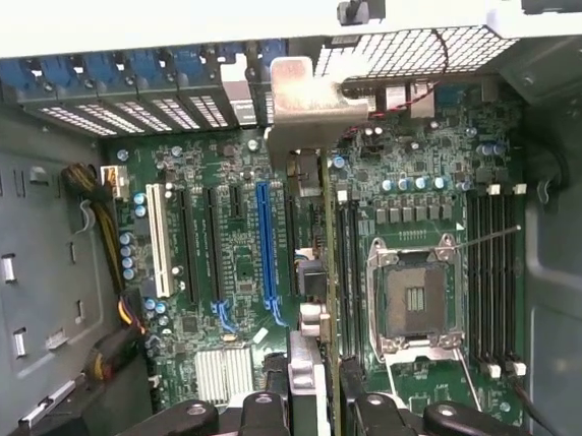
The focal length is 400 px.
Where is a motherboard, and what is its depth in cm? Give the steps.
Pixel: (225, 248)
Opposite edges: (121, 249), (522, 254)
Size in the image = sqrt((522 - 121)**2 + (254 - 249)**2) = 401 px
Physical size ~ 31.5 cm
Distance = focal length * physical size / size in the image = 400 * 31.5 / 401 = 31.4 cm
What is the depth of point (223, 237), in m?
0.312
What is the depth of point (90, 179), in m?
0.242
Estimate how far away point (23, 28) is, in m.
0.154
